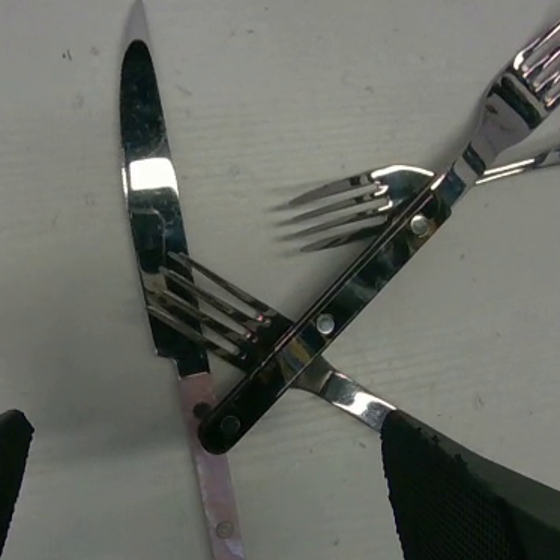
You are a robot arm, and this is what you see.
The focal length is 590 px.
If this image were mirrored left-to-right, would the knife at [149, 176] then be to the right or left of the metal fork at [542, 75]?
Right.
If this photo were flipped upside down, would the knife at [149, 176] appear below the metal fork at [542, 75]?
No.
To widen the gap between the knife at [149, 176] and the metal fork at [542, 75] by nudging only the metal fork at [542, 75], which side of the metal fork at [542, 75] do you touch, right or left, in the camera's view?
Left.
